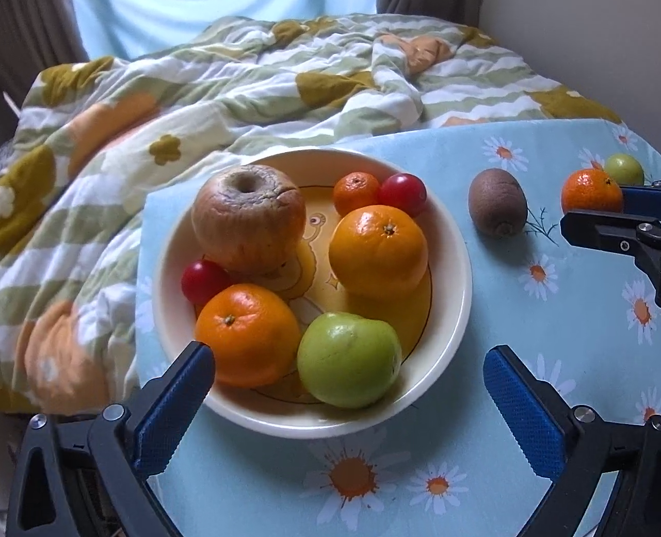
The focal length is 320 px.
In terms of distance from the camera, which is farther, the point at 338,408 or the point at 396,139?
the point at 396,139

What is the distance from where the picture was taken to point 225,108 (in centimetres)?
55.3

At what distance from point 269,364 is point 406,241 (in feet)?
0.313

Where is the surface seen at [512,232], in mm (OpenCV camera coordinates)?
(135, -26, 209)

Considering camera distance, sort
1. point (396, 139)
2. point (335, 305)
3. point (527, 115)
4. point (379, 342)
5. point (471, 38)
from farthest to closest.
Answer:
point (471, 38) > point (527, 115) > point (396, 139) > point (335, 305) > point (379, 342)

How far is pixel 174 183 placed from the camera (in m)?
0.524

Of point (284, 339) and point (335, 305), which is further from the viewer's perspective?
point (335, 305)

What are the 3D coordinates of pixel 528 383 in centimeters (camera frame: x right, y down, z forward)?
(5.8, 3.5, 7.8)

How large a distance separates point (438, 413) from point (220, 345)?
13.1 cm

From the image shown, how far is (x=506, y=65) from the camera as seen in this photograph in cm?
67.5

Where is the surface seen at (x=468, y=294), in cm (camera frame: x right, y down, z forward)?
(7.8, 1.5, 16.8)

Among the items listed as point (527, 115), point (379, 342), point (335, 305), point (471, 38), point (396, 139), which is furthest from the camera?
point (471, 38)

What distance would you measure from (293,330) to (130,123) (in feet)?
2.270

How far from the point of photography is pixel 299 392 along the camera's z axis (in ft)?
0.569

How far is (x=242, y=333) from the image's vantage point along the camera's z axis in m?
0.147

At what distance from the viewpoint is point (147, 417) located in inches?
2.68

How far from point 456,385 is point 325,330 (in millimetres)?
97

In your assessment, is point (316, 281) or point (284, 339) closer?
point (284, 339)

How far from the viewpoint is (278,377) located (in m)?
0.157

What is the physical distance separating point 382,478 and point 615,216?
18.1cm

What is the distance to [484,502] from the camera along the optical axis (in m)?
0.138

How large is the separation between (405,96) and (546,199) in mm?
356

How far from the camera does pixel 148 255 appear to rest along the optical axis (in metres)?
0.232
